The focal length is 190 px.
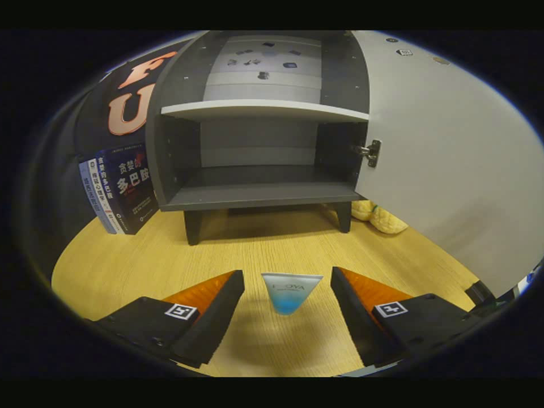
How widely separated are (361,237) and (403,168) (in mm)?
246

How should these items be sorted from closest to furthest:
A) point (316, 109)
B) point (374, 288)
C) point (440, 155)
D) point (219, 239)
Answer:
point (374, 288) < point (440, 155) < point (316, 109) < point (219, 239)

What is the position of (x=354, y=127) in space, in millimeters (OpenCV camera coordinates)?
(186, -208, 367)

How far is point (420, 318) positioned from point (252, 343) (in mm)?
223

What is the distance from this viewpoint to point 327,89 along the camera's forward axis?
0.433 metres

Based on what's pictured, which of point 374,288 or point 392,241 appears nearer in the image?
point 374,288

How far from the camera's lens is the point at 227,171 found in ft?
1.686

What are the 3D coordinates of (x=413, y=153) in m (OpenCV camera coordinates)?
(0.217, -0.095, 0.218)

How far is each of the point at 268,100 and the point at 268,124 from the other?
0.279 m

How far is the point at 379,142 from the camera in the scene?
287 millimetres

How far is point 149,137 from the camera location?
0.779ft

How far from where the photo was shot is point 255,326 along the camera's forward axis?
0.206 m

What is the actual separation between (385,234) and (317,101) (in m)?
0.505

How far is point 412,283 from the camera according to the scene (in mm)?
259

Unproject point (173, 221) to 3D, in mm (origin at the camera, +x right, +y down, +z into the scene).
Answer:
(-278, 52, 470)

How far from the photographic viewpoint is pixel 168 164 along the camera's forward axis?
30.7cm

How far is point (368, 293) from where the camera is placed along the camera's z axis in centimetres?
9.1

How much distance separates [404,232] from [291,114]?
1.585ft

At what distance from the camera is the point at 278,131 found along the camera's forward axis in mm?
560

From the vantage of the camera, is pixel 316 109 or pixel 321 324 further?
pixel 316 109

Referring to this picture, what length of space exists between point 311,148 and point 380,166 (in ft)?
1.145

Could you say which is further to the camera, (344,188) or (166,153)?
(344,188)

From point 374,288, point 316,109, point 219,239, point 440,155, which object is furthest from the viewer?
point 219,239
